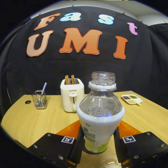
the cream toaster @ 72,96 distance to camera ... 30.7 centimeters.
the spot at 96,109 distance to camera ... 7.5 centimeters.
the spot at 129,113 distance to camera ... 32.2 centimeters.
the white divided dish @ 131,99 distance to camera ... 47.6 centimeters.
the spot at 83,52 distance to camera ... 57.3 centimeters.
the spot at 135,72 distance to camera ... 71.7 centimeters.
